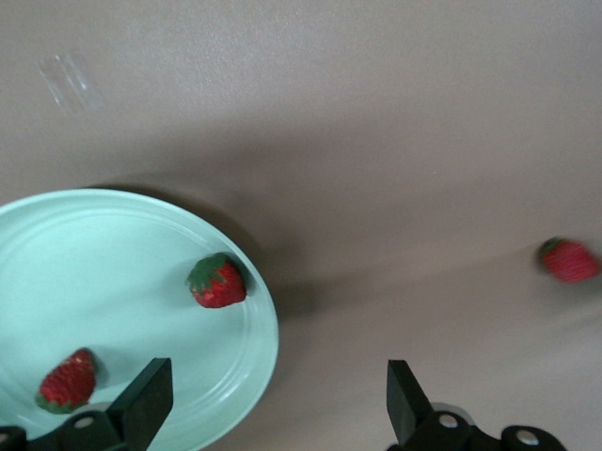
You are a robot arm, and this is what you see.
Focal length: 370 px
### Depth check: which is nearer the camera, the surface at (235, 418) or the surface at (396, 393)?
the surface at (396, 393)

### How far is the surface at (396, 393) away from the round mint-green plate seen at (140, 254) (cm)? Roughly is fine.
17 cm

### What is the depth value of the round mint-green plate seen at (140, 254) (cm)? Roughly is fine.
23 cm

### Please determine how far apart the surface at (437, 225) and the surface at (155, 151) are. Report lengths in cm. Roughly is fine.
19 cm

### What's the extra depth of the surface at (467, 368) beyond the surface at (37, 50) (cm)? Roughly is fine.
12 cm

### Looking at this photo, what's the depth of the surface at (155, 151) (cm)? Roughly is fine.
21 cm

